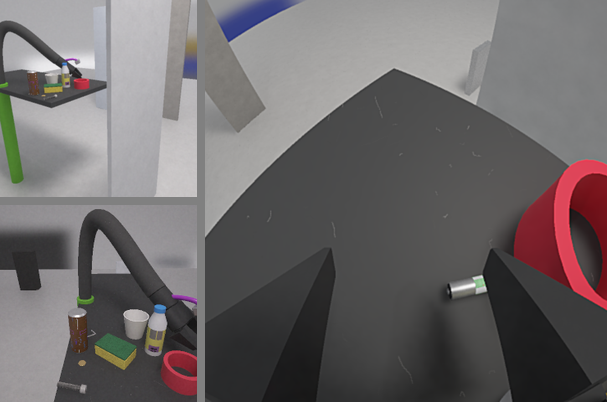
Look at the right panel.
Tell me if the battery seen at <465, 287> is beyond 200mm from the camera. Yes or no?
No

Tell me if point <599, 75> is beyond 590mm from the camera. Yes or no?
No

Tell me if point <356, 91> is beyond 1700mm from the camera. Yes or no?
No

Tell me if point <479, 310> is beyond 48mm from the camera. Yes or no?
Yes

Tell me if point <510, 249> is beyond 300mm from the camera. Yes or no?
No

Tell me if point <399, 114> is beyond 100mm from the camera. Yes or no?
Yes

